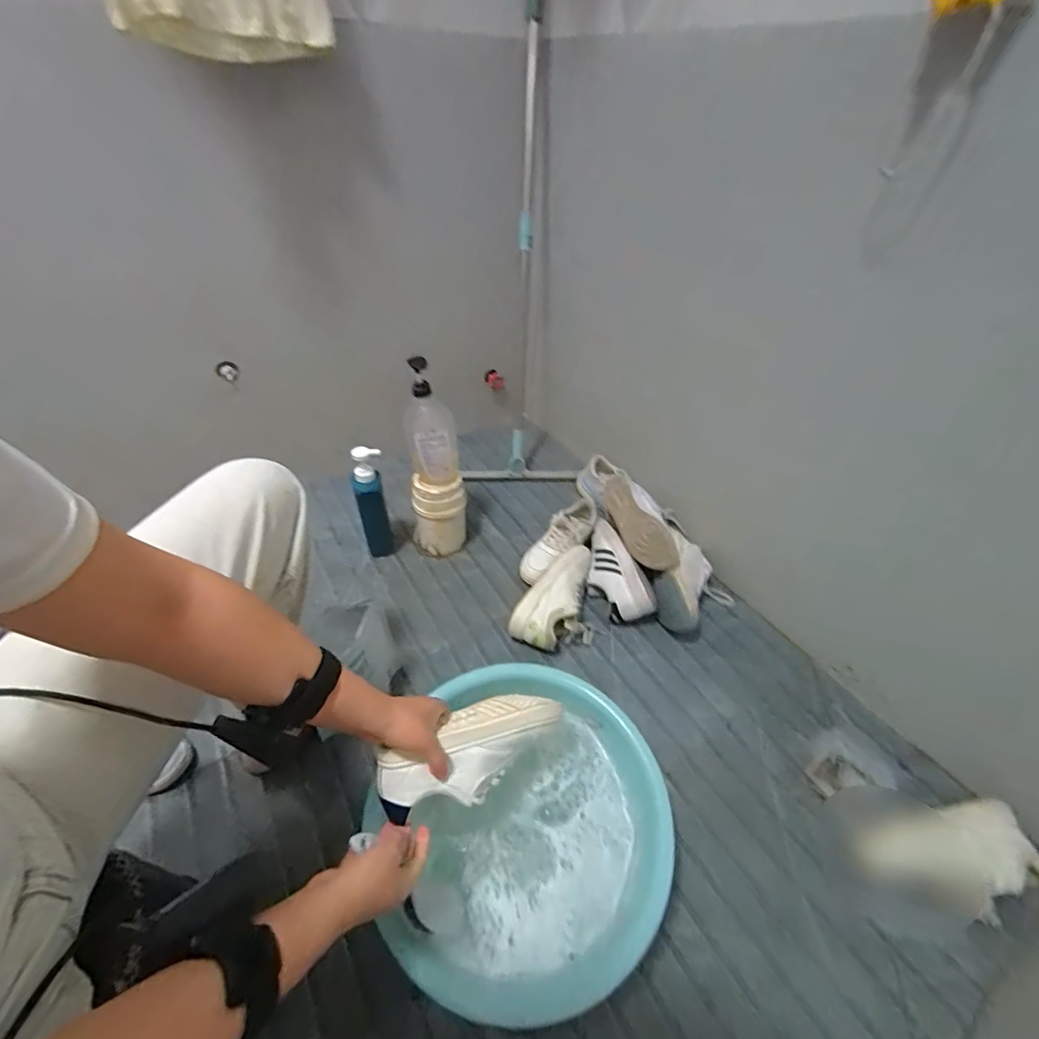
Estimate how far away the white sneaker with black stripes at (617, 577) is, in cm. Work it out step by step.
Edges: (596, 524), (655, 612)
Real span ≈ 22.4 cm
Span in pixels = √((655 - 596)² + (612 - 524)²) = 106 px
Focal length ≈ 460 px
Depth = focal length · real span / span in pixels = 460 · 22.4 / 106 = 97.2 cm
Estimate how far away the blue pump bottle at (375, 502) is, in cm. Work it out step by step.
Edges: (362, 446), (380, 557)
Real span ≈ 23.3 cm
Span in pixels = √((380 - 362)² + (557 - 446)²) = 112 px
Depth = focal length · real span / span in pixels = 460 · 23.3 / 112 = 95.7 cm
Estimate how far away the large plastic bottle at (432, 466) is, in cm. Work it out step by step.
Edges: (423, 376), (436, 556)
Real span ≈ 37.1 cm
Span in pixels = √((436 - 423)² + (556 - 376)²) = 180 px
Depth = focal length · real span / span in pixels = 460 · 37.1 / 180 = 94.8 cm
